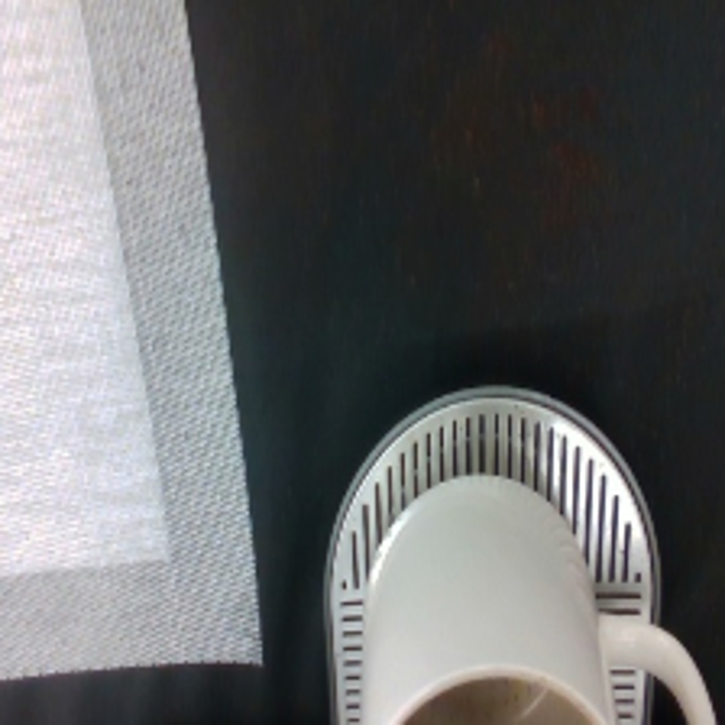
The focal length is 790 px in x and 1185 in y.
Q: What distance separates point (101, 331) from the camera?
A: 14.1 inches
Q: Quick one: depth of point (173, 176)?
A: 13.3 inches
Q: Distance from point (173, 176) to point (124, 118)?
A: 1.0 inches
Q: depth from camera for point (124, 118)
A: 13.0 inches
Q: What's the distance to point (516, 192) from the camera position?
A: 13.0 inches
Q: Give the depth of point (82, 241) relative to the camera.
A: 13.7 inches
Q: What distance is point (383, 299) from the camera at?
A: 13.6 inches
